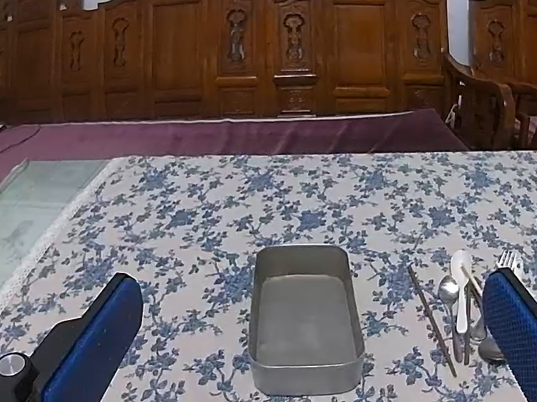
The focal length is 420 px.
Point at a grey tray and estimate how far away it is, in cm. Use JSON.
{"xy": [307, 347], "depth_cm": 46.2}
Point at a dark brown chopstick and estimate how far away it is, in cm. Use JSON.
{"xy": [421, 294], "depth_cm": 54.2}
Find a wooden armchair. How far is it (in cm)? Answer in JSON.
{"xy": [535, 29], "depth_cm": 152.3}
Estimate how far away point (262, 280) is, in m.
0.565
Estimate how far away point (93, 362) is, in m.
0.082
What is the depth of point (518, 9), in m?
1.506
